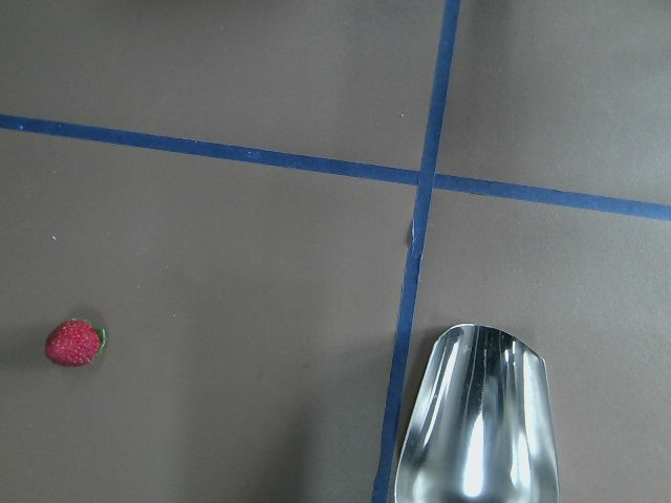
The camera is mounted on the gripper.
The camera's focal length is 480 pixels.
- Report the depth value at the point at <336, 417>.
(A) 13 in
(B) 7 in
- A
- Report the depth value at the point at <92, 131>.
(A) 9 in
(B) 13 in
- B
- What's the z-distance of the point at <604, 472> from the camera?
(A) 13 in
(B) 6 in
(C) 61 in
(D) 28 in
- A
- Estimate the distance from the camera to the point at <244, 281>.
(A) 13 in
(B) 8 in
- A
- Checking: how far is the point at <546, 168> from my camera right now?
(A) 6 in
(B) 13 in
(C) 3 in
(D) 1 in
- B
- From the camera, how far is the point at <198, 316>?
(A) 28 in
(B) 13 in
- B
